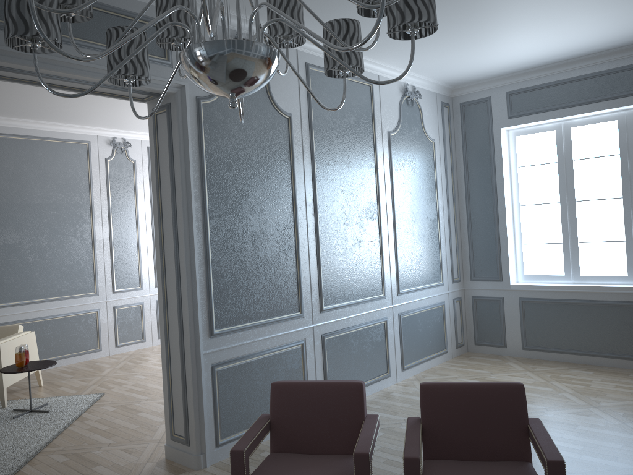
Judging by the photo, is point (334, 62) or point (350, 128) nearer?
point (334, 62)

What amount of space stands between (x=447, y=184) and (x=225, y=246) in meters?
2.92

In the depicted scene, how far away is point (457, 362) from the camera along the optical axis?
5288mm

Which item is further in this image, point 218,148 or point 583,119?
point 583,119

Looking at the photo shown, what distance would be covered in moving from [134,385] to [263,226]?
99.8 inches

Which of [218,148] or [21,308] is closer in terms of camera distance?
[218,148]

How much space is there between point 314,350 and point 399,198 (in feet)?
5.41

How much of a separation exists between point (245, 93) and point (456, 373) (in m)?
4.21

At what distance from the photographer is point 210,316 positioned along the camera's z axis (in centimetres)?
327

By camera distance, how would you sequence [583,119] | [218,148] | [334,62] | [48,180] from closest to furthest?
[334,62] → [218,148] → [583,119] → [48,180]

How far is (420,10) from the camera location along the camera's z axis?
125cm

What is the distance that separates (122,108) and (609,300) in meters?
5.05

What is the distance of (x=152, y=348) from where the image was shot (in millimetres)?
6906

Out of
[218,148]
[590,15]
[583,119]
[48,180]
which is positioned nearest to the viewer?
[218,148]

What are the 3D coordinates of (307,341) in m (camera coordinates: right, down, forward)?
(-0.06, 0.80, 3.90)

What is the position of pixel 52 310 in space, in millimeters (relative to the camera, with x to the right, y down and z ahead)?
(-2949, 927, 6132)

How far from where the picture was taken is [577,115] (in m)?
4.96

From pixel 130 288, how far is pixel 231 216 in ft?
12.9

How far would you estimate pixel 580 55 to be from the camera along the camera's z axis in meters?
4.80

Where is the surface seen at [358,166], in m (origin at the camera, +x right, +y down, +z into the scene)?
(0.34, -0.50, 4.45)

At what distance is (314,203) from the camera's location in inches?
158

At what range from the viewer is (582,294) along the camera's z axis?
4.96 meters

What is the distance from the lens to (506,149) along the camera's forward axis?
5.49m
